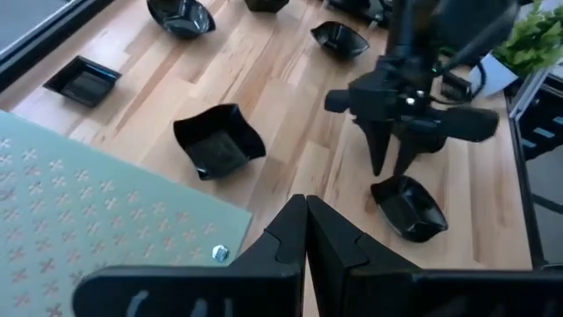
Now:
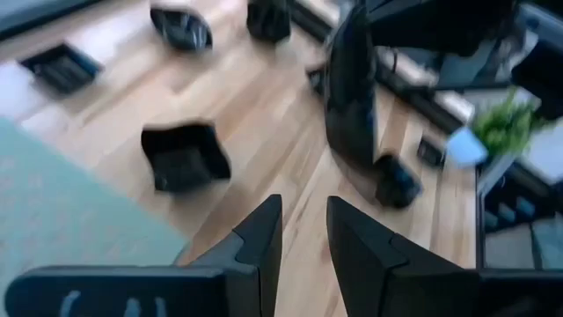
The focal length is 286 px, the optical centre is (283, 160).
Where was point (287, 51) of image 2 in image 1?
[287, 16]
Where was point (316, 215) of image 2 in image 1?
[352, 172]
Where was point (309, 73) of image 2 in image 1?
[314, 33]
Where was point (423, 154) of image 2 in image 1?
[448, 93]
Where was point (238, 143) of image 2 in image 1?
[263, 119]
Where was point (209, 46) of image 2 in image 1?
[213, 27]
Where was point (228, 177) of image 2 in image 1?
[263, 154]
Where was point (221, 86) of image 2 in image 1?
[233, 66]
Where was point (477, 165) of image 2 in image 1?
[506, 91]
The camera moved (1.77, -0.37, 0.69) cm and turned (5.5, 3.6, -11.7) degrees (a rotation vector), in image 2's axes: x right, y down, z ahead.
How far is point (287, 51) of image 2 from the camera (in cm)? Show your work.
Match in image 1: (287, 16)
Lens distortion: small
Corrected for the turn = (287, 16) rotated by (-5.5, -3.6, 11.7) degrees = (294, 51)
Parallax in x = 294 - 287 = 7 px, too small to triangulate
Estimated depth ≈ 55.2 cm
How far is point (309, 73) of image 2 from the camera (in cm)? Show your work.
Match in image 1: (314, 33)
Lens distortion: small
Corrected for the turn = (314, 33) rotated by (-5.5, -3.6, 11.7) degrees = (317, 72)
Parallax in x = 317 - 309 = 8 px, too small to triangulate
Estimated depth ≈ 51.3 cm
